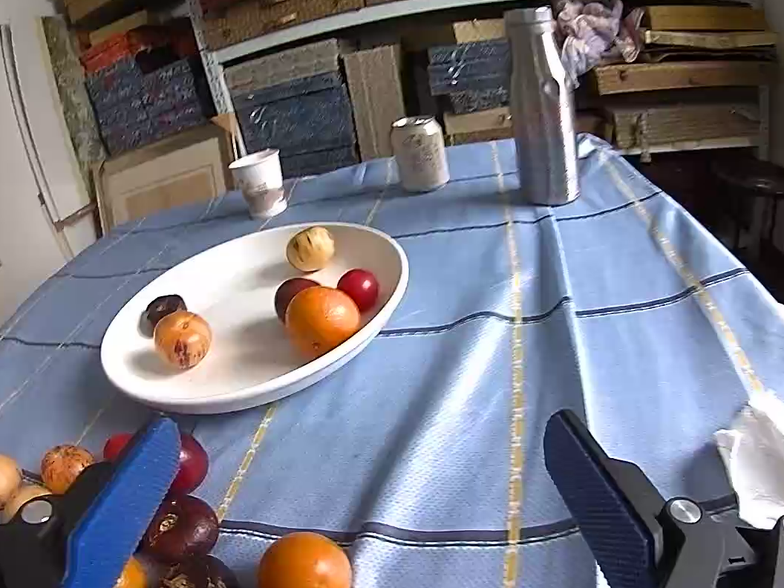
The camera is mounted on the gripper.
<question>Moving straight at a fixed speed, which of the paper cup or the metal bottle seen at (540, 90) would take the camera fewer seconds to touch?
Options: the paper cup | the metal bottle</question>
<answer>the metal bottle</answer>
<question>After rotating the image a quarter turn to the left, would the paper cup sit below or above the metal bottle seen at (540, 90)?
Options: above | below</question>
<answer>below</answer>
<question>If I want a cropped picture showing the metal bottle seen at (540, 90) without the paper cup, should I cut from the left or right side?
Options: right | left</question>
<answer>left</answer>
